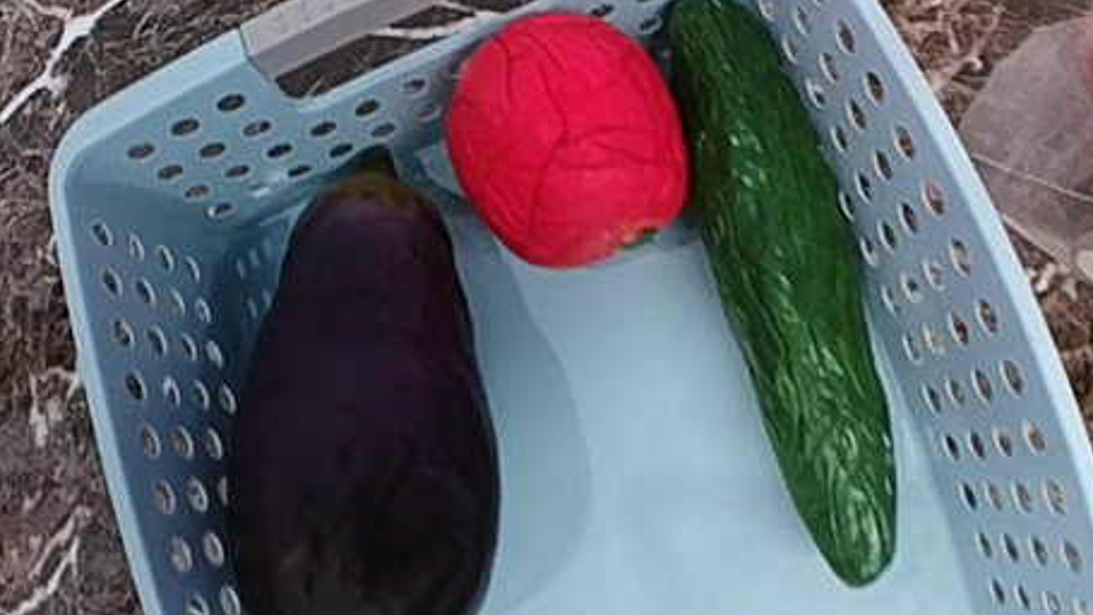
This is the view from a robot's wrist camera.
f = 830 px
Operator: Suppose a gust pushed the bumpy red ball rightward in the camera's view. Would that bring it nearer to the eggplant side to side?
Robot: no
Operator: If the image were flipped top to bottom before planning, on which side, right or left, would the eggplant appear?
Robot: left
